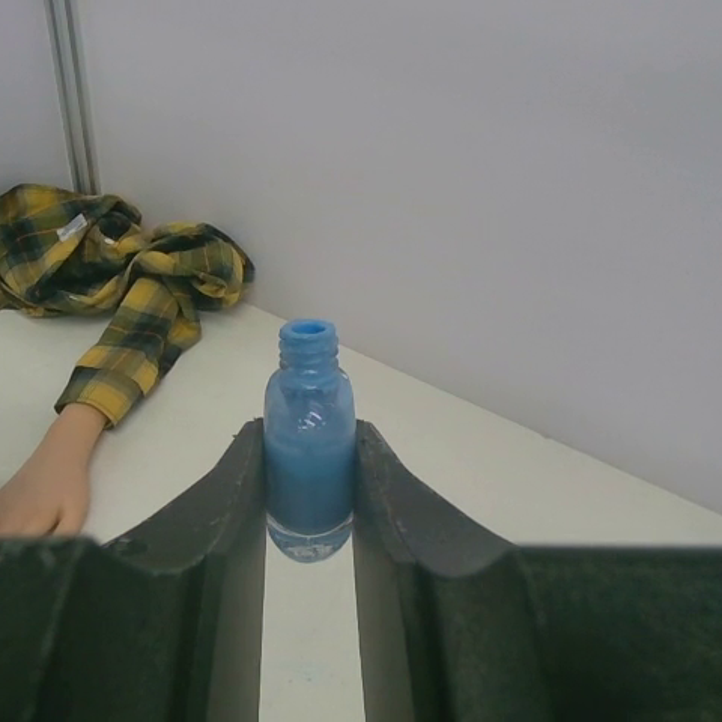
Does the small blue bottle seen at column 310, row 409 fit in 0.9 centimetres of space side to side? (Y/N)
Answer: N
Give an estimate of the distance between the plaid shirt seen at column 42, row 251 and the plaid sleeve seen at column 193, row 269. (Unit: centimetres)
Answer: About 21.4 centimetres apart.
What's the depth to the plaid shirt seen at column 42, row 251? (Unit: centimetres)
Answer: 78.8 centimetres from the camera.
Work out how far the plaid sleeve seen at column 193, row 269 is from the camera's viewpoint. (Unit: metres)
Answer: About 0.761 metres.
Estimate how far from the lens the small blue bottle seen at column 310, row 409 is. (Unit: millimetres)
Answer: It's about 122 millimetres away.
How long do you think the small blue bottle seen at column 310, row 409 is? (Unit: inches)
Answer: It's about 2.1 inches long.
